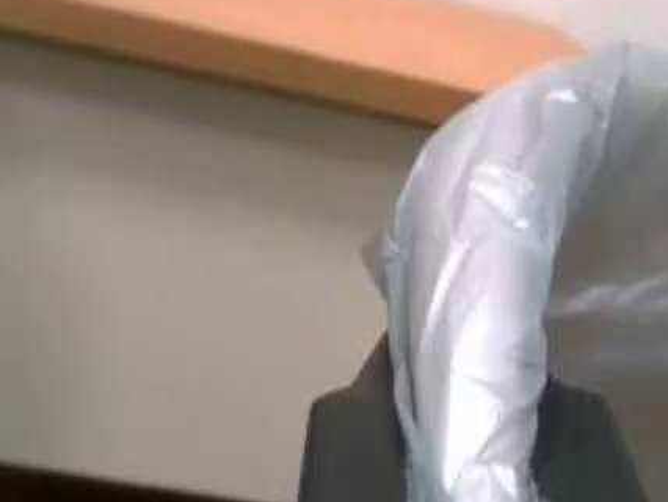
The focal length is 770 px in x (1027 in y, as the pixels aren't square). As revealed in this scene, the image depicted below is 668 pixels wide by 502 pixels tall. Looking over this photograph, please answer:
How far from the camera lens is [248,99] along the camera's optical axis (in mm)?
302

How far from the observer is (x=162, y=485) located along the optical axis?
348 mm

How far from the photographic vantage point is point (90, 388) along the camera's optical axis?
336 mm

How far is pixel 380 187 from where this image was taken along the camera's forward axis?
312 millimetres

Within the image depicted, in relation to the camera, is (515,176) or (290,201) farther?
(290,201)

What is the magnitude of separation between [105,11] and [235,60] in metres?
0.048

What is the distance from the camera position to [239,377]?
33.4 centimetres

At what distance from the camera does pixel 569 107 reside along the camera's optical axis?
0.118 meters

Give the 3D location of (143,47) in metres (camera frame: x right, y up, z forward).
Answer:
(-0.068, 0.054, 0.289)

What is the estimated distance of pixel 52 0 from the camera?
0.943ft

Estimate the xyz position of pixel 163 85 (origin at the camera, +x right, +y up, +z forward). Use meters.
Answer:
(-0.064, 0.046, 0.301)

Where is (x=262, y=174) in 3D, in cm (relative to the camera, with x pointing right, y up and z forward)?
(-2.8, 2.2, 31.1)

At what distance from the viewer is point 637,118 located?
11.8 centimetres

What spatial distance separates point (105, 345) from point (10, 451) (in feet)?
0.203

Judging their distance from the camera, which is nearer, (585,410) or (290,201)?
(585,410)

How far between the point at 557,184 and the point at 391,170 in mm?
195

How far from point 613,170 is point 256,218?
208 mm

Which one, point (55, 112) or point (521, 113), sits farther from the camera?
point (55, 112)

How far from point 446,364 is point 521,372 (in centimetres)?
1.1

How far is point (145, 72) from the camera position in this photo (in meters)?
0.300

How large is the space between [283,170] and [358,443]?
0.202m
